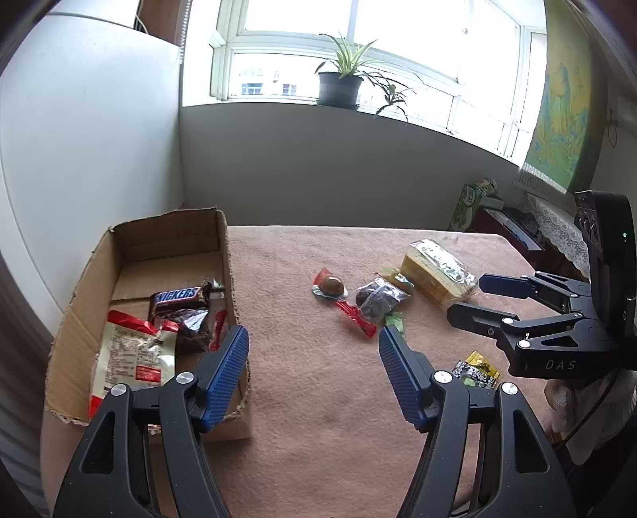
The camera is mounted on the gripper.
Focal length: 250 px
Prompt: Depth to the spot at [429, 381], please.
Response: Estimated at 7.2 cm.

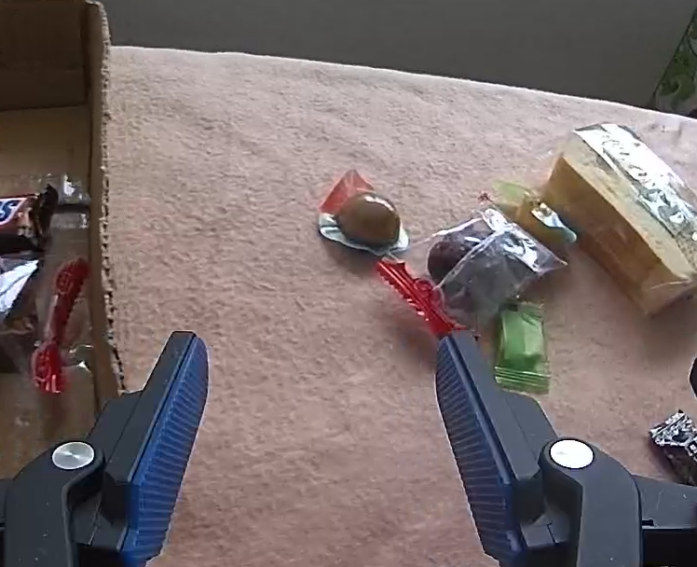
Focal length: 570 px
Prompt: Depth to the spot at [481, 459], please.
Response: Estimated at 8.9 cm.

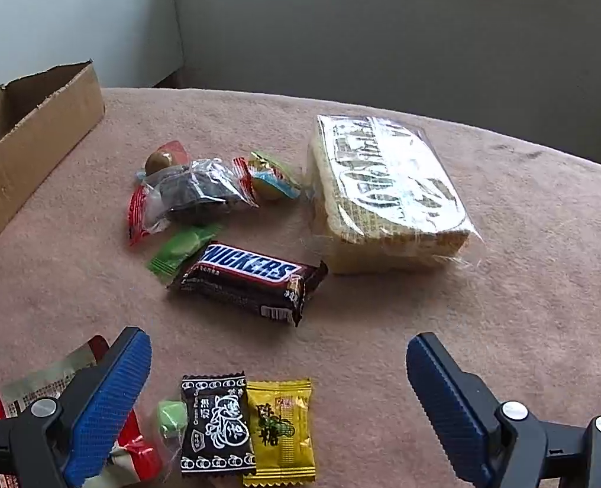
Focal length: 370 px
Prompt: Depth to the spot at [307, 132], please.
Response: Estimated at 29.6 cm.

